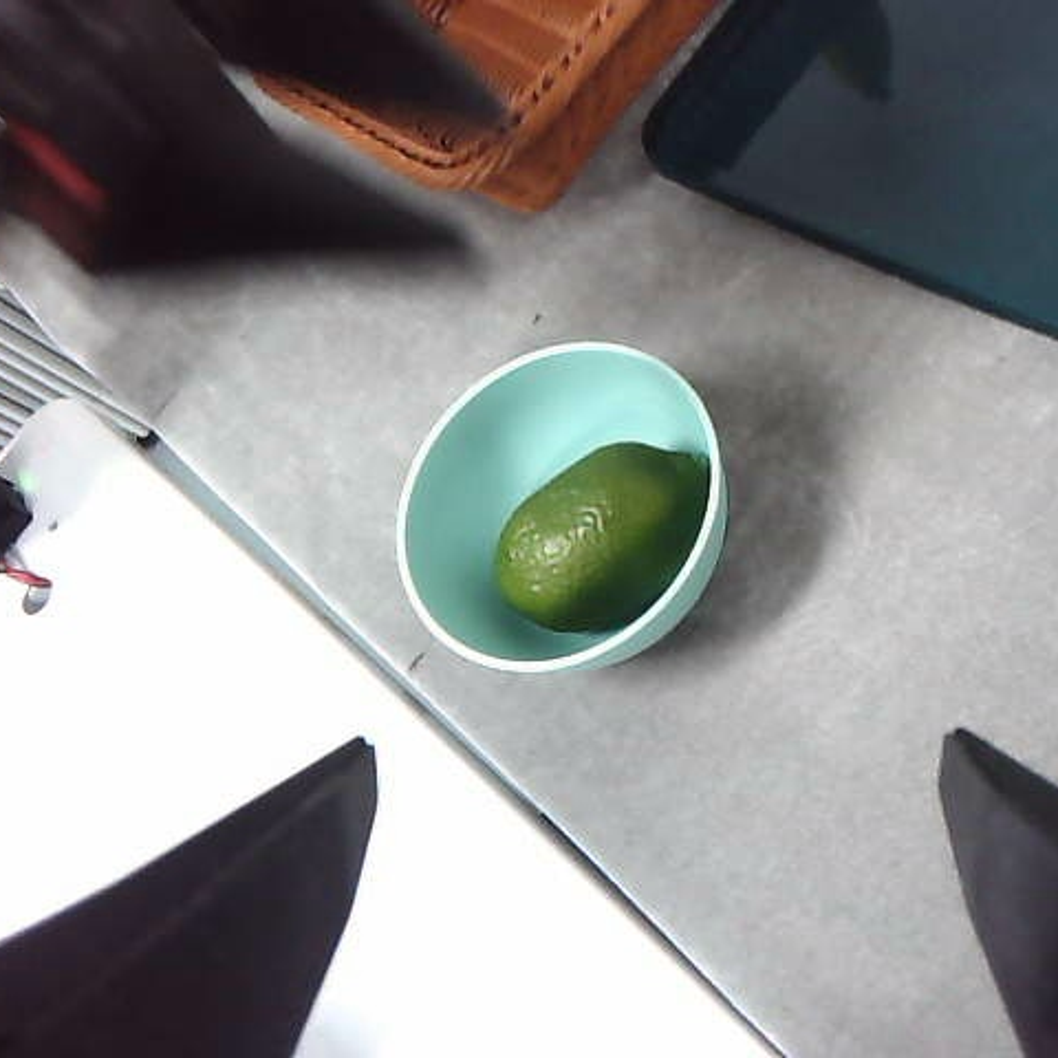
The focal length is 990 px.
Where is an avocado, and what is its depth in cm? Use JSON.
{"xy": [600, 536], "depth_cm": 32.4}
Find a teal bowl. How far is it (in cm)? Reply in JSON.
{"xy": [450, 477], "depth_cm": 36.4}
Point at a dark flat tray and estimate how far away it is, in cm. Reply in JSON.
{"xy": [1039, 157], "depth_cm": 37.1}
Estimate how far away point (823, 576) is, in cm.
34.7
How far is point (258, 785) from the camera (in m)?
0.400
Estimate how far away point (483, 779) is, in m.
0.367
